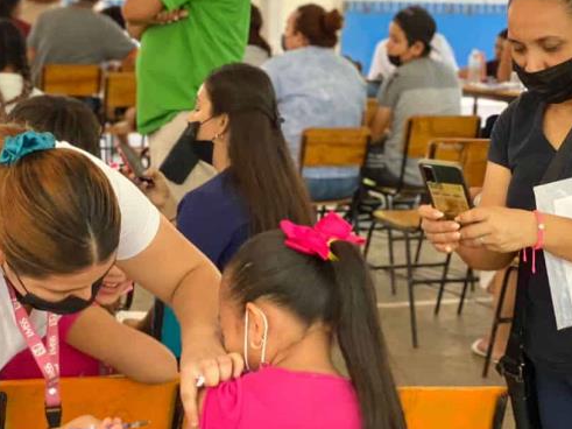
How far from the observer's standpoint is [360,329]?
2131 mm

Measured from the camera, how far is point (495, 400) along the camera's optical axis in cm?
231

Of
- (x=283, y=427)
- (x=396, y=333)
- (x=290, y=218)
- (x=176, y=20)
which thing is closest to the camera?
(x=283, y=427)

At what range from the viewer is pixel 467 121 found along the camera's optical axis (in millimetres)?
6578

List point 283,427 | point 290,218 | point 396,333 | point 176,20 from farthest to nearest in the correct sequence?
point 396,333
point 176,20
point 290,218
point 283,427

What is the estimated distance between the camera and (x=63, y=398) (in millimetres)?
2371

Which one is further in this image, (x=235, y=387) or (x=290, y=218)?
(x=290, y=218)

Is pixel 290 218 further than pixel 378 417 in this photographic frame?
Yes

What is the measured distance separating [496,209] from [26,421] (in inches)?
36.1

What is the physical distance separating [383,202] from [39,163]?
232 inches

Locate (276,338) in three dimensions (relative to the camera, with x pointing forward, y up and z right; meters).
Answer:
(2.13, -0.20, -0.01)

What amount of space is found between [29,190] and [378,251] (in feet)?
19.6

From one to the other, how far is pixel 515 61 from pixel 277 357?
647 mm

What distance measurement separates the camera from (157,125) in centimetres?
473

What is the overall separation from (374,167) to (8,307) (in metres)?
5.04

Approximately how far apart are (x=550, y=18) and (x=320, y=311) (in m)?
0.62

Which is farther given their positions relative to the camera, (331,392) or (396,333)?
(396,333)

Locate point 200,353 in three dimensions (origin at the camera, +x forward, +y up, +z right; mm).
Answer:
(2041, -213, -130)

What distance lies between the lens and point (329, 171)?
20.0ft

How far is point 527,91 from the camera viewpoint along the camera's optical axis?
2.37 m

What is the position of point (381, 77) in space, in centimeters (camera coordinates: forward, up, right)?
(995, 101, 71)

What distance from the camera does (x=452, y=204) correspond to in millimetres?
2262

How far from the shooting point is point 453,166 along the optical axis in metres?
2.28
